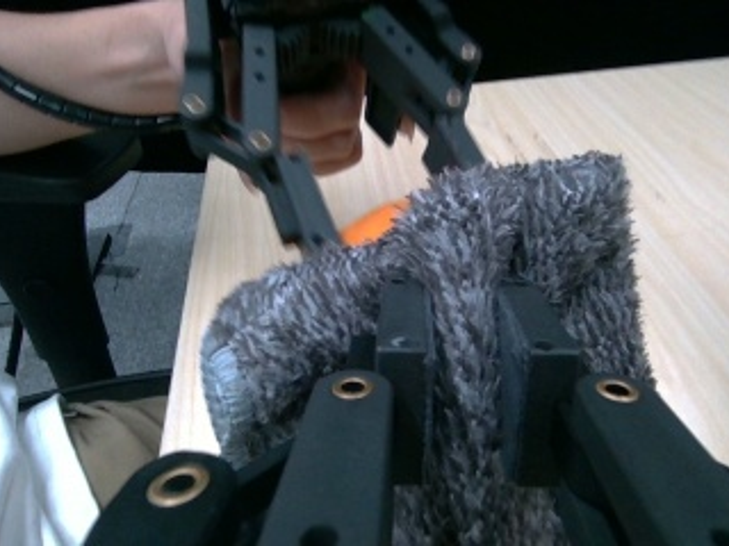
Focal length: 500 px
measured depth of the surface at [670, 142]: 0.41 m
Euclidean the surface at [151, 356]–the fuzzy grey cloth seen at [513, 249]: 1.16 m
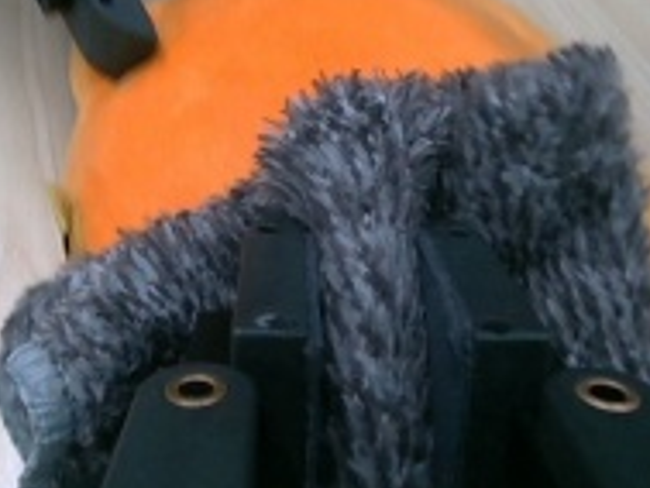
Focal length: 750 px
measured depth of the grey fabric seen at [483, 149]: 0.09 m
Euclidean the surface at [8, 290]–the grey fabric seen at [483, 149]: 0.16 m
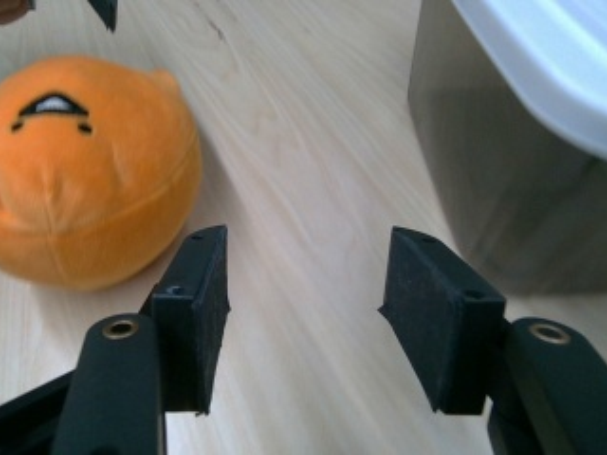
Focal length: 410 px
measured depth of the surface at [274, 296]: 0.23 m
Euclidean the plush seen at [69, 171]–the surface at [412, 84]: 0.26 m
